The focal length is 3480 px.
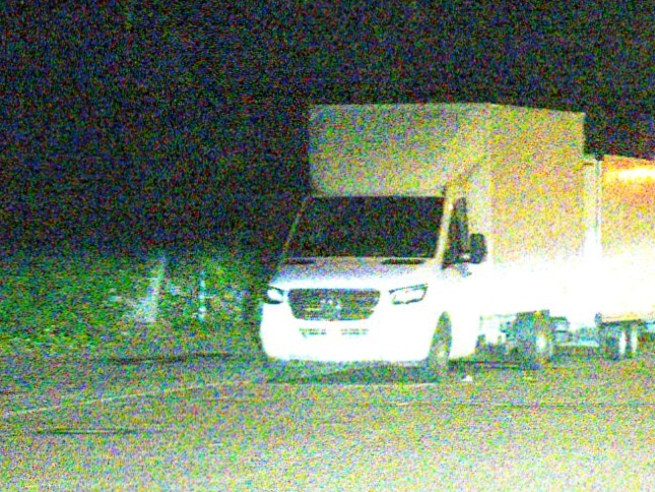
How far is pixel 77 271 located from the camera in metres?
44.0

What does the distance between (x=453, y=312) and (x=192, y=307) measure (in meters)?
9.87

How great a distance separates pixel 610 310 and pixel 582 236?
2.61 m

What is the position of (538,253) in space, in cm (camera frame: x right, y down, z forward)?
(248, 9, 4081)

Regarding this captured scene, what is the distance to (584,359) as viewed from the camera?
4307 centimetres

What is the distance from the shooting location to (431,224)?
39267 millimetres

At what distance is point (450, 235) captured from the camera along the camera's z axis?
40221 mm

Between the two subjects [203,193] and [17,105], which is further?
[17,105]

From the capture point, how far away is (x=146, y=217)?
4531 centimetres

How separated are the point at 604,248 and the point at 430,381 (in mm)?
6140

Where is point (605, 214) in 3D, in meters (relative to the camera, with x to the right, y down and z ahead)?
(3.50, -0.39, 43.73)

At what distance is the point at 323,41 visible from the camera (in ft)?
145

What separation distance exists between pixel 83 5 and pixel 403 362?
10.7 m

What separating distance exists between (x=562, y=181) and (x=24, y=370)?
6755 millimetres

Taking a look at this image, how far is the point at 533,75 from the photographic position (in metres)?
59.1

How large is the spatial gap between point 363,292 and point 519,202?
8.96 feet

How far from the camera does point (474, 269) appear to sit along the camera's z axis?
38668mm

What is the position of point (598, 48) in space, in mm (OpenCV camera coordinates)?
(4342, -3155, 55769)

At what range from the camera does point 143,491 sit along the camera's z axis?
2277 cm
